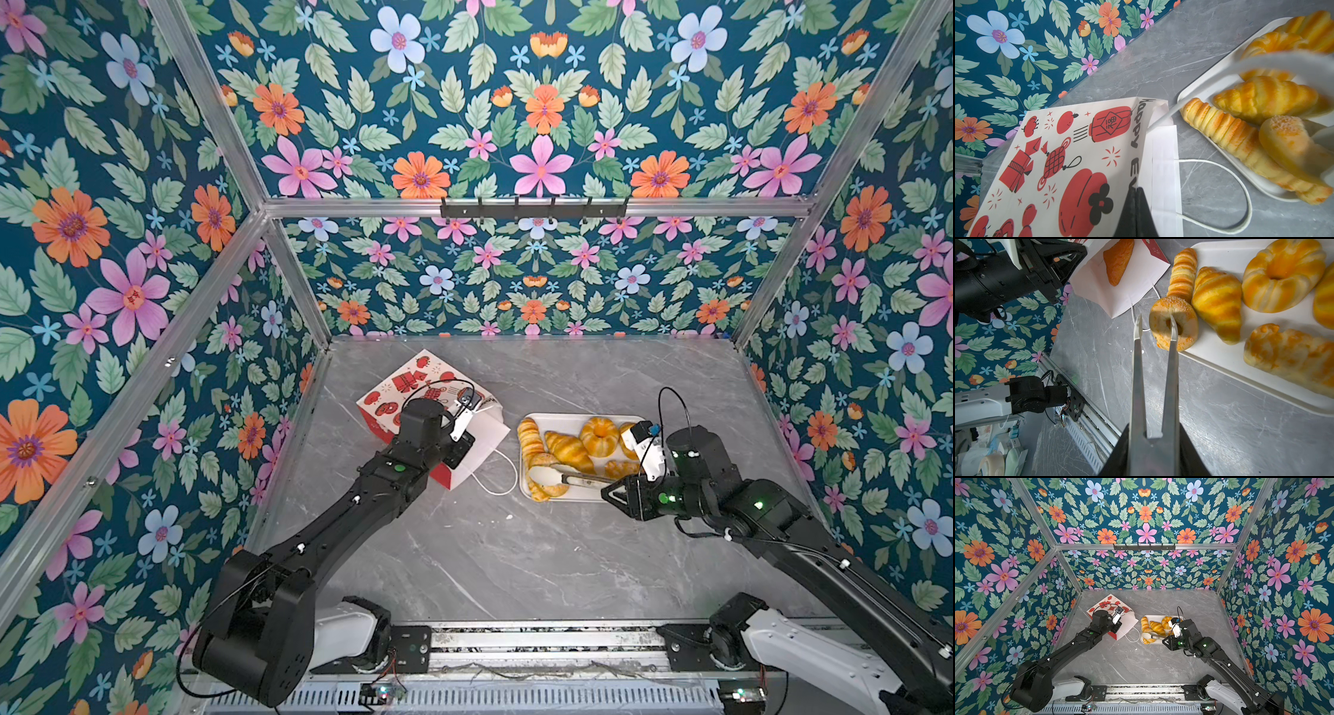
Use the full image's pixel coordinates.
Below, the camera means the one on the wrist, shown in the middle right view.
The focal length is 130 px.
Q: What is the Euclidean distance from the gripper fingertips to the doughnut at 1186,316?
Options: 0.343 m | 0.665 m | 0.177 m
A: 0.177 m
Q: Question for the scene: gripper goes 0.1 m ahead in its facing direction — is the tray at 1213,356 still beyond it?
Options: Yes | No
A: Yes
